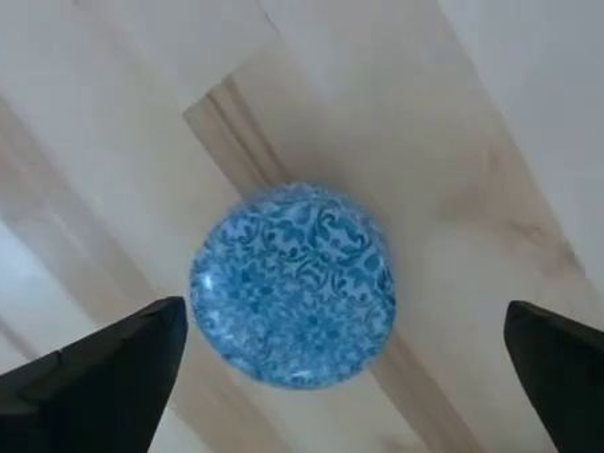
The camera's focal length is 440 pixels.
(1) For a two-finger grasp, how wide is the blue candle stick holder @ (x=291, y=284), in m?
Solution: 0.060
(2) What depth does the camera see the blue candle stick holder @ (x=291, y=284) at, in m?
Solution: 0.123
